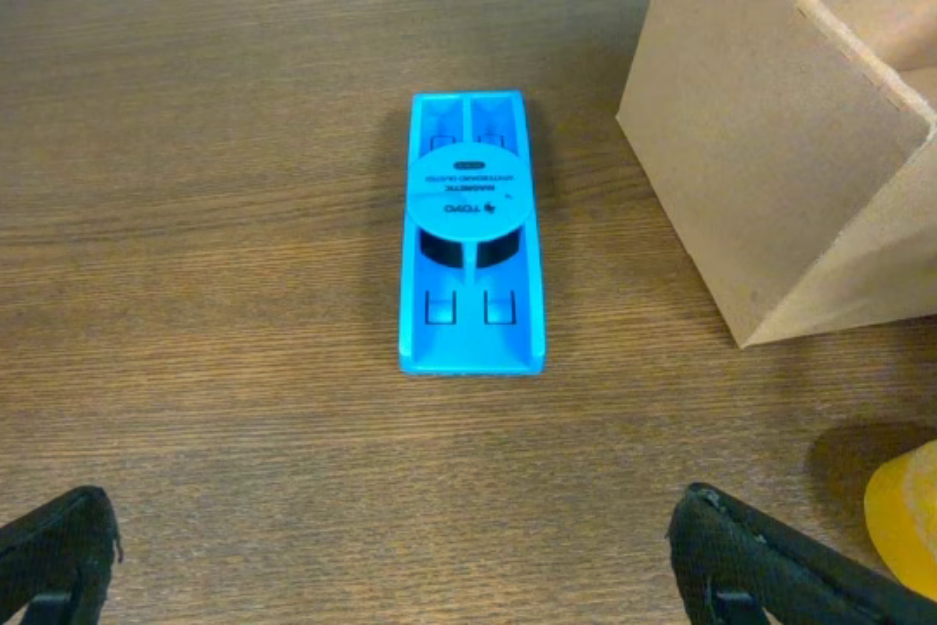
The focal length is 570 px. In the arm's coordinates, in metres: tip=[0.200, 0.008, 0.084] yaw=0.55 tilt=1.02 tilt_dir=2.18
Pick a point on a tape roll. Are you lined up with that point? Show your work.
Tape roll: at (908, 497)
Going straight down, the gripper lands at: (425, 584)
Error right in the image ≈ 0.142 m
Error up in the image ≈ 0.020 m
Image right, in the arm's axes = (cos(yaw), sin(yaw)) = (cos(0.55), sin(0.55)) = (0.853, 0.523)
Image up, in the arm's axes = (-sin(yaw), cos(yaw)) = (-0.523, 0.853)
Move = error right * image right + error up * image up = 0.142 * (0.853, 0.523) + 0.020 * (-0.523, 0.853) = (0.111, 0.091) m
Goal = tip + move = (0.200, 0.008) + (0.111, 0.091) = (0.311, 0.099) m
Distance to move = sqrt(0.111^2 + 0.091^2) = 0.144 m
Lined up (within 0.02 m)? 0.144 >= 0.02, so no
